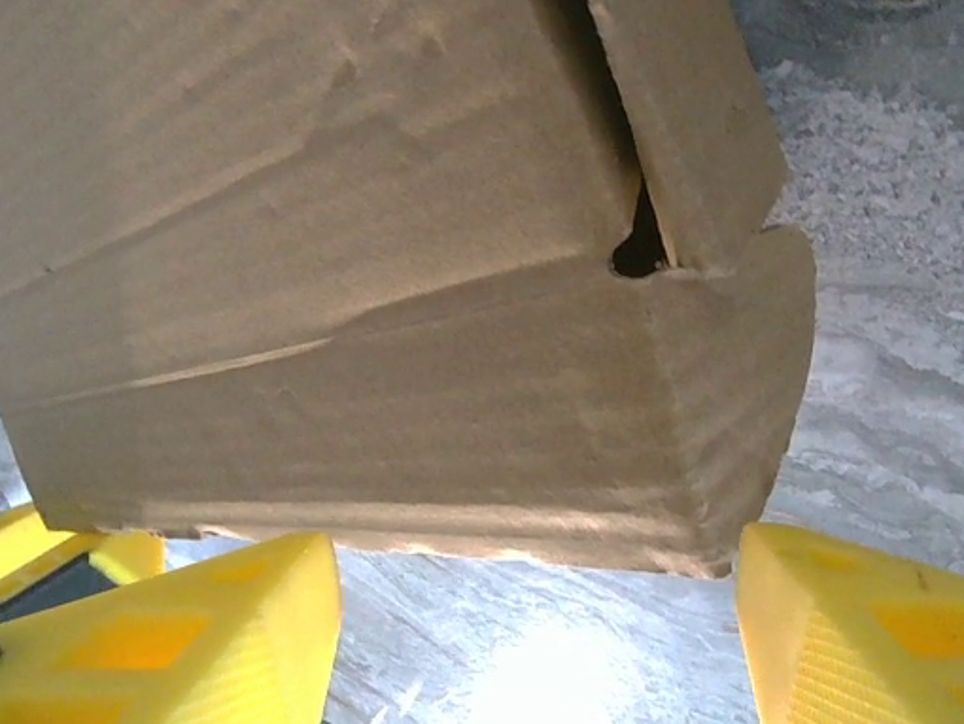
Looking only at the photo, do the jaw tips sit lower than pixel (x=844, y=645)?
No
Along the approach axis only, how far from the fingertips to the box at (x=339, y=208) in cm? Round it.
5 centimetres
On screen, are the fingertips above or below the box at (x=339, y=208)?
Below
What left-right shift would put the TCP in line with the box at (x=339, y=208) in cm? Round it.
Left: 3 centimetres
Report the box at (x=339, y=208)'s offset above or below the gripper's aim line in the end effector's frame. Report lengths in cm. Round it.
Up: 3 centimetres
